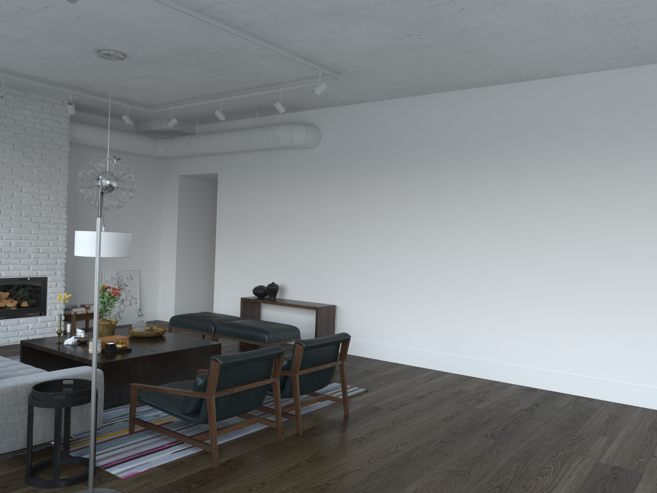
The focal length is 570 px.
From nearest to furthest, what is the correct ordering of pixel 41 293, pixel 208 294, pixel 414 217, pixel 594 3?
pixel 594 3
pixel 414 217
pixel 41 293
pixel 208 294

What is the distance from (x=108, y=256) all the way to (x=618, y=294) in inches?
183

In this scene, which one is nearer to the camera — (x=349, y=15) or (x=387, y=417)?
(x=349, y=15)

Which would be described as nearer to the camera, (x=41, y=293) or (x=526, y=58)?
(x=526, y=58)

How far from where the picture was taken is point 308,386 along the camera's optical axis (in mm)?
4535

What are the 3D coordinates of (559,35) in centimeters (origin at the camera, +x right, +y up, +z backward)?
(191, 175, -471)

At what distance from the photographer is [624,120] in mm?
5478

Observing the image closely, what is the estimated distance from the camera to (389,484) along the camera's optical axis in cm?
344

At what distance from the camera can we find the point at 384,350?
7.01 metres

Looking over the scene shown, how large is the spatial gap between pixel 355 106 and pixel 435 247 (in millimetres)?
2135

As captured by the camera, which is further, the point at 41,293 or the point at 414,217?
the point at 41,293

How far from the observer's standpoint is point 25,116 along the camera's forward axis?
23.7 ft

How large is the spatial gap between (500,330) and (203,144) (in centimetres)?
496

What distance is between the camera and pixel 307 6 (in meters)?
4.31

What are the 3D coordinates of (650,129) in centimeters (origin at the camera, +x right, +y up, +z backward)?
(302, 110, -535)

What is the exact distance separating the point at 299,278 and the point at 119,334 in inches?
105

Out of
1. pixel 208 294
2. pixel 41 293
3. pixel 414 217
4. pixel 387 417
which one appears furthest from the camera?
pixel 208 294

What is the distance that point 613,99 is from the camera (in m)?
5.54

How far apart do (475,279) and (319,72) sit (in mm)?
2805

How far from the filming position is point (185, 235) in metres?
9.57

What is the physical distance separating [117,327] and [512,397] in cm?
597

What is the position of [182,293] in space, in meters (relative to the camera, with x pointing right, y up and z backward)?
(-2.45, -0.79, -9.56)

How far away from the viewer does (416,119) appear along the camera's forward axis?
22.3ft
